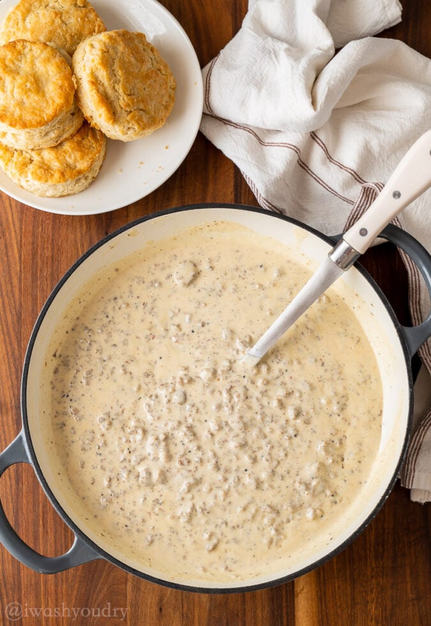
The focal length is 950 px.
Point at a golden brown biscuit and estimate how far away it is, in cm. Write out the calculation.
Pixel: (123, 84)
Edges: (95, 34), (150, 133)
Span in the image = sqrt((150 - 95)^2 + (133 - 34)^2) = 113 px
Actual span: about 7.3 cm
Distance = focal length * actual span / span in the image = 950 * 7.3 / 113 = 61.4 cm
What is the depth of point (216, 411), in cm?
63.0
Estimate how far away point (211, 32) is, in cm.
67.0
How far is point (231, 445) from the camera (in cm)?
62.8
